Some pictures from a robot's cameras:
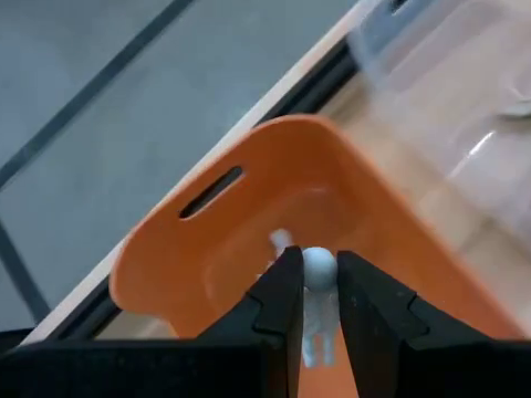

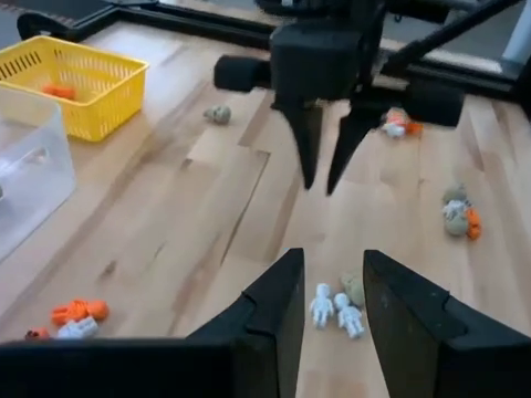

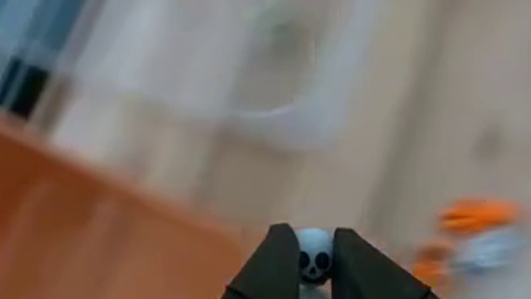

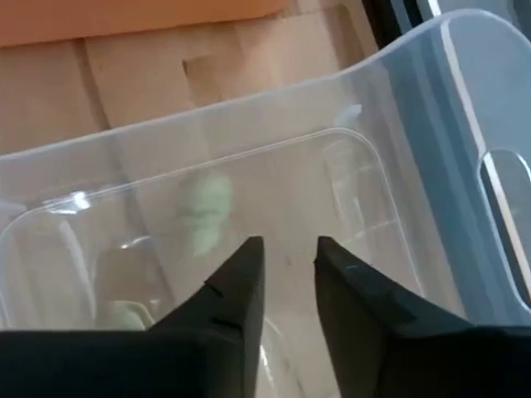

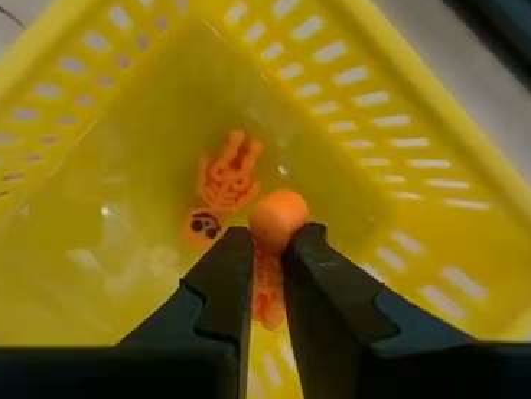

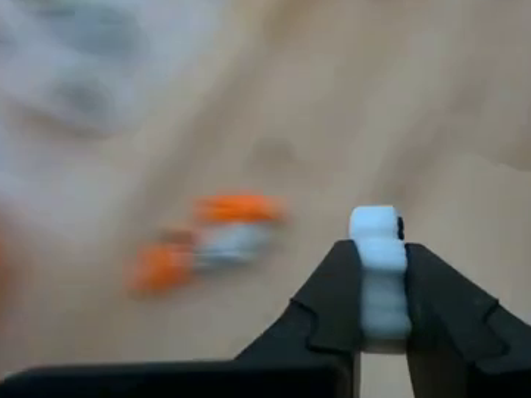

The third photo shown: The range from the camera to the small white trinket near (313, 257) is 9.3 cm.
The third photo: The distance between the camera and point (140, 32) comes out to 32.8 cm.
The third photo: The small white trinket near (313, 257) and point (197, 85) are 22.8 cm apart.
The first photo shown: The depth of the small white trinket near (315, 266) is 10.6 cm.
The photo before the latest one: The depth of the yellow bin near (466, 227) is 12.2 cm.
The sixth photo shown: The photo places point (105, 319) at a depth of 22.2 cm.
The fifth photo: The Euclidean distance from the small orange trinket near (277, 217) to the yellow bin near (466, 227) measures 5.1 cm.
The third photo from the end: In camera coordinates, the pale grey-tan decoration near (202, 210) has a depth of 16.0 cm.
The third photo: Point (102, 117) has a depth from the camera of 31.7 cm.
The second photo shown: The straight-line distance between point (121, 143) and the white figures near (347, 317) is 31.1 cm.
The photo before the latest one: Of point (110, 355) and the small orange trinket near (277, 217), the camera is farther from the small orange trinket near (277, 217).
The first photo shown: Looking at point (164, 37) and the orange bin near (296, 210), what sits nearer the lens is the orange bin near (296, 210).
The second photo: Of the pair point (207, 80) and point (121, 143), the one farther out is point (207, 80).
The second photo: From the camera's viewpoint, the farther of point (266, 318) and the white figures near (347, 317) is the white figures near (347, 317).
